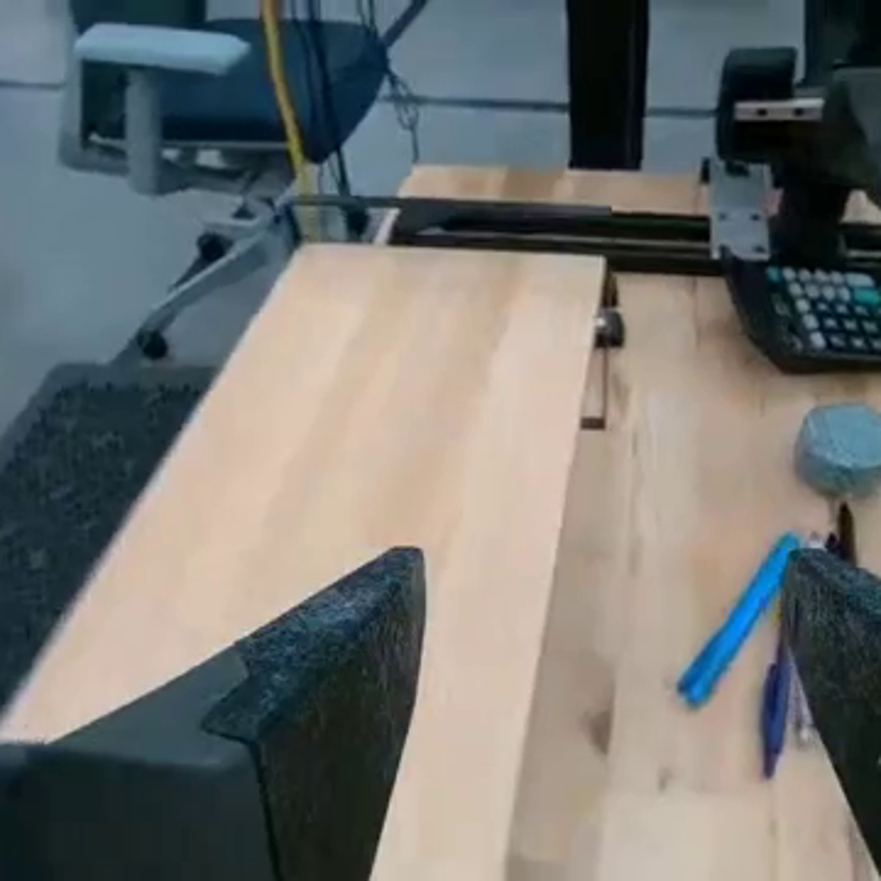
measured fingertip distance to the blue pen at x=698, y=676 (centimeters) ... 36.3
